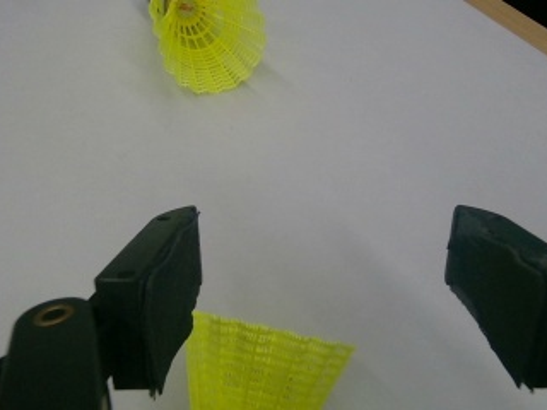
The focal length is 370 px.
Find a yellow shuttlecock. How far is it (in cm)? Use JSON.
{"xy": [207, 29], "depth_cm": 25.1}
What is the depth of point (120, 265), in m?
0.071
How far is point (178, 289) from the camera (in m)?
0.083
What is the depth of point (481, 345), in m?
0.181
